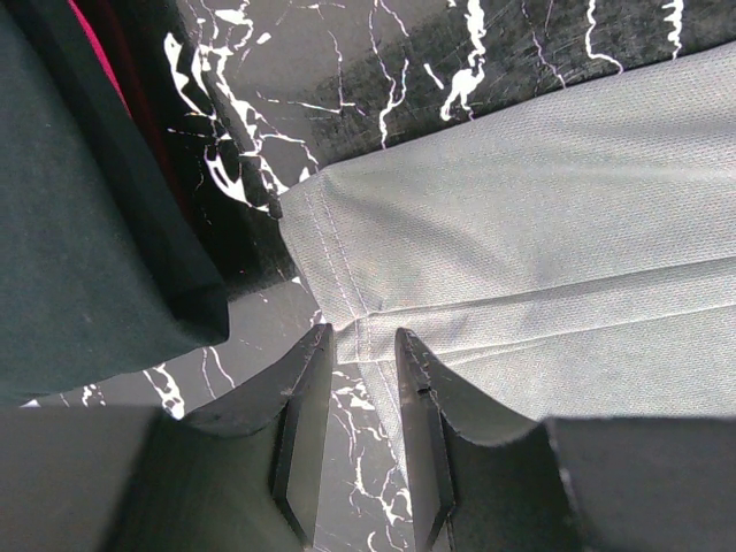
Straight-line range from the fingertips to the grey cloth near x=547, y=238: 0.091 m.
